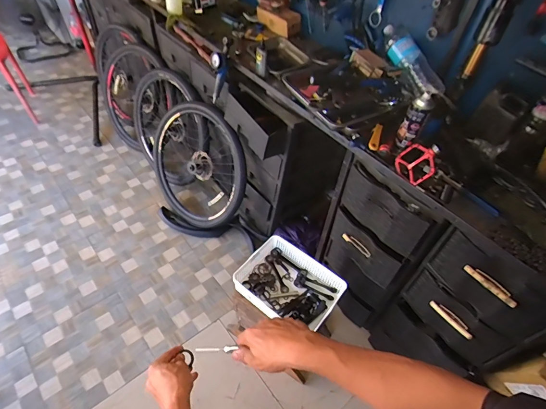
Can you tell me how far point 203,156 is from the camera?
1.766 meters

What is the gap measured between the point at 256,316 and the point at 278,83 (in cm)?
86.2

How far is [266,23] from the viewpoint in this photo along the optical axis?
161.3cm

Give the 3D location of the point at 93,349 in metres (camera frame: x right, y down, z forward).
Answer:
(-0.763, 0.616, 1.428)

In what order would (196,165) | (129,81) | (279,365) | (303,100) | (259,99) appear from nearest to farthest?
(279,365), (303,100), (259,99), (196,165), (129,81)

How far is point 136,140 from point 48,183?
0.596 metres

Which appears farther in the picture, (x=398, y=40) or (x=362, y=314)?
(x=362, y=314)

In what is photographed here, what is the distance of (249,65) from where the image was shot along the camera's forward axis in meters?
1.401

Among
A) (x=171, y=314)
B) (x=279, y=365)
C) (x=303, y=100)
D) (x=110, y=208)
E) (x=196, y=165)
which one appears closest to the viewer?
(x=279, y=365)

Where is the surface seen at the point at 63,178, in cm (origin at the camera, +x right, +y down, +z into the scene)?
(-128.7, -15.8, 206.6)

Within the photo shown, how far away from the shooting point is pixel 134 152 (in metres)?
2.273

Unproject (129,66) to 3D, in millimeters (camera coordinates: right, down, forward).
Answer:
(-1029, -991, 2410)

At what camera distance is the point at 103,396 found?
131.0 cm

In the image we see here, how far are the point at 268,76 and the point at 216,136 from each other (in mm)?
597

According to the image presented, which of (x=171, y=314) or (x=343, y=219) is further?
(x=171, y=314)

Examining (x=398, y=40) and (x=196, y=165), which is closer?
(x=398, y=40)

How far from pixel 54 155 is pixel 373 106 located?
6.788 ft

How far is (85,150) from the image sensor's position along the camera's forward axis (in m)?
2.246

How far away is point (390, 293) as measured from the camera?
122.8 centimetres

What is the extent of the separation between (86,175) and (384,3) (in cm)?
189.6

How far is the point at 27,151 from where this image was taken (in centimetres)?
218.6

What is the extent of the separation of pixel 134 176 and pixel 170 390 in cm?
177.6

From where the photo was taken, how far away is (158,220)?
6.168 ft
